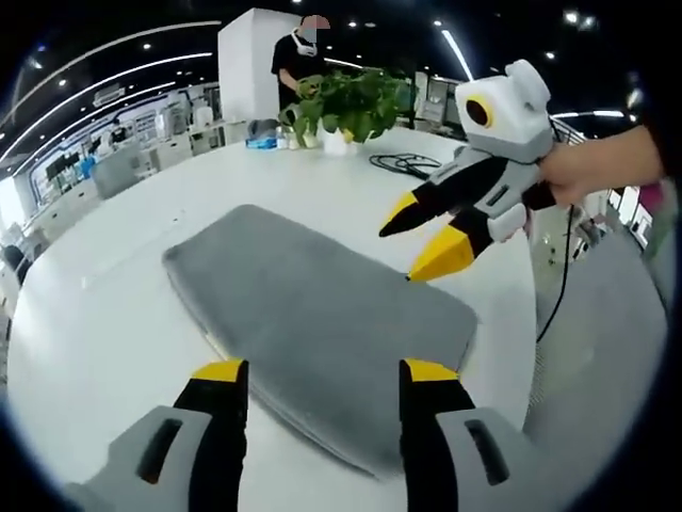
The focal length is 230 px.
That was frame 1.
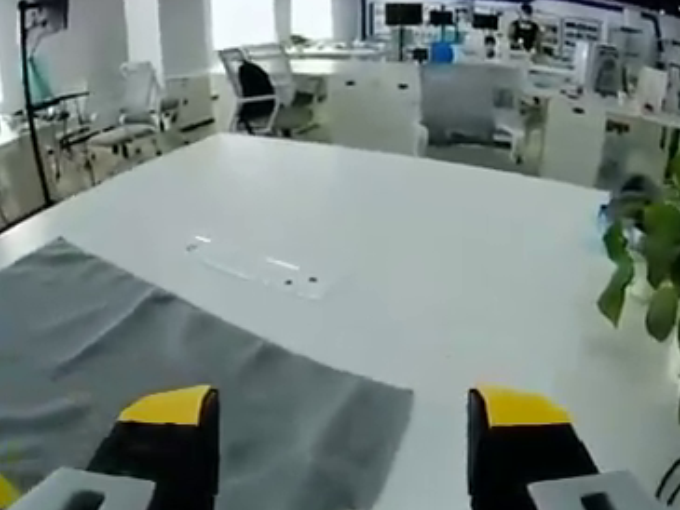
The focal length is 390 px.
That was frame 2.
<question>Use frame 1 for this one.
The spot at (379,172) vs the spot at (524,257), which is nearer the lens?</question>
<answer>the spot at (524,257)</answer>
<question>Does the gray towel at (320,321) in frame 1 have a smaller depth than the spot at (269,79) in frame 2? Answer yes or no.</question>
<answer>yes</answer>
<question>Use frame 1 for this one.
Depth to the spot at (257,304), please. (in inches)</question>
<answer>8.1 inches</answer>
